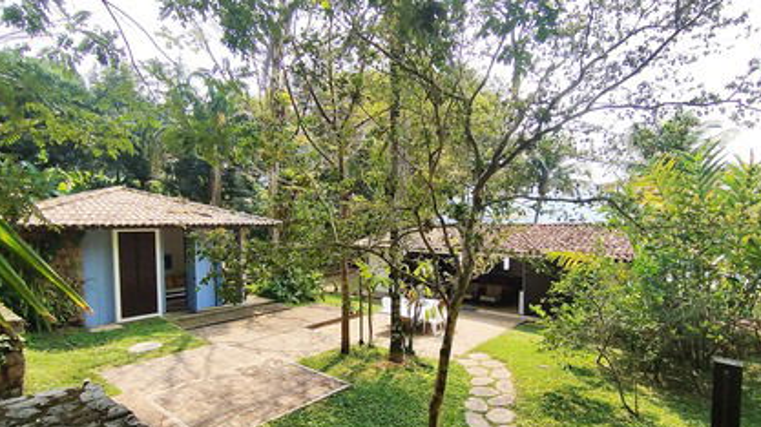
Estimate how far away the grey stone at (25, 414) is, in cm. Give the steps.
Opposite edges: (5, 414), (40, 413)
Actual span: about 36.2 cm
Span in pixels = sqrt((40 - 5)^2 + (414 - 413)^2) = 35 px
Focal length: about 390 px
Depth = focal length * actual span / span in pixels = 390 * 36.2 / 35 = 403.4 cm
